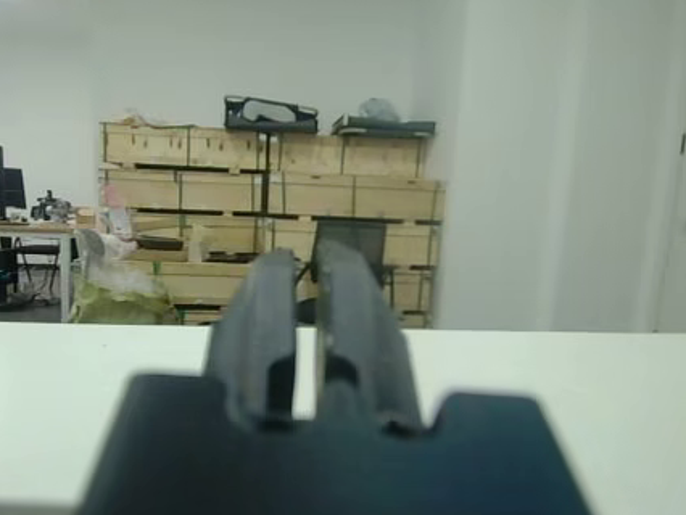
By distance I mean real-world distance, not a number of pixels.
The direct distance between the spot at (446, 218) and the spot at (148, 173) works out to 6 feet.
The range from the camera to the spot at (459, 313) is 9 feet.
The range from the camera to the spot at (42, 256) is 13 feet.
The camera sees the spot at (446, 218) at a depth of 9 feet.
